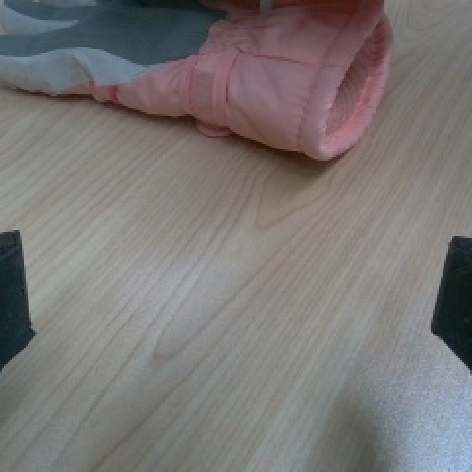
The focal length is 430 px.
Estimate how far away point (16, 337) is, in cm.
8.3
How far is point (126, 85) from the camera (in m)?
0.188
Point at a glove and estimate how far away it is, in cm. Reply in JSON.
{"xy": [276, 75], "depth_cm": 15.3}
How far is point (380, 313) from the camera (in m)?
0.126
